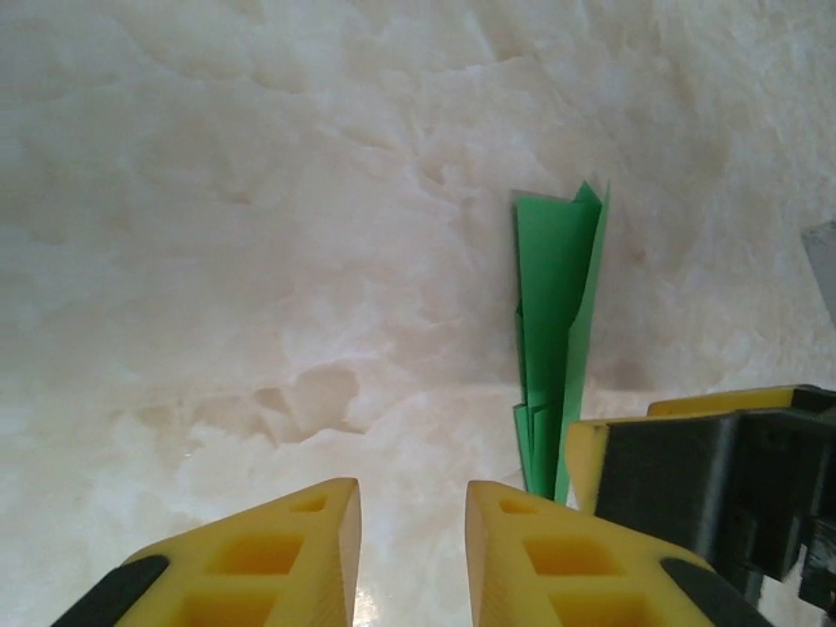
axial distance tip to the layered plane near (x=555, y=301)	17.0cm
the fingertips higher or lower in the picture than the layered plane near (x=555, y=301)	lower
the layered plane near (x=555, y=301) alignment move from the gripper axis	7.2cm right, then 3.5cm down
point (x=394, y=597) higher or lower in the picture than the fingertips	lower
